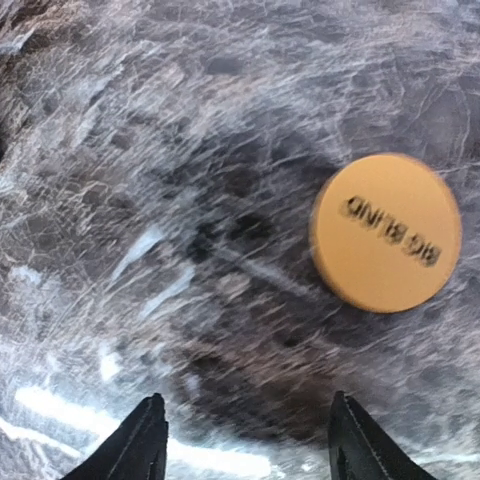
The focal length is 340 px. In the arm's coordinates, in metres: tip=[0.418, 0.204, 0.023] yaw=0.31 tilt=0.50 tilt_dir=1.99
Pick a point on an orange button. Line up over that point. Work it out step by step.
Orange button: at (386, 229)
Going straight down, the gripper lands at: (250, 400)
Offset right in the image ~ 0.042 m
Offset up in the image ~ 0.056 m
Image right, in the arm's axes = (cos(yaw), sin(yaw)) = (cos(0.31), sin(0.31)) = (0.952, 0.305)
Image up, in the arm's axes = (-sin(yaw), cos(yaw)) = (-0.305, 0.952)
Move = offset right * image right + offset up * image up = 0.042 * (0.952, 0.305) + 0.056 * (-0.305, 0.952) = (0.023, 0.066) m
New position = tip + move = (0.418, 0.204) + (0.023, 0.066) = (0.441, 0.270) m
Distance to move = sqrt(0.023**2 + 0.066**2) = 0.070 m
Lined up to begin with (within 0.02 m)? 0.070 >= 0.02, so no
